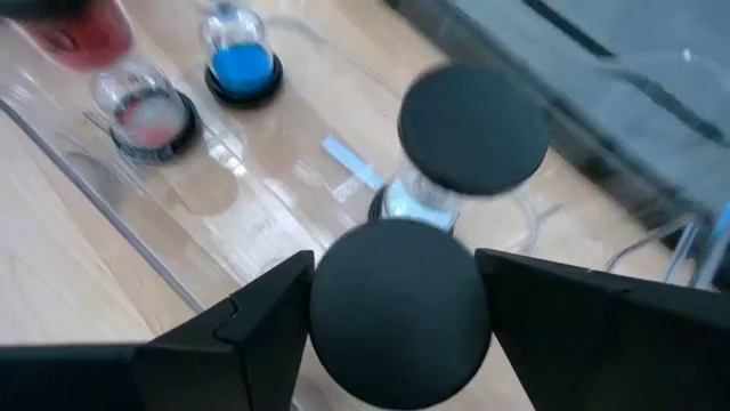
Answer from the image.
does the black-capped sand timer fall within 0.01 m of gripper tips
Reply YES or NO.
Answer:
NO
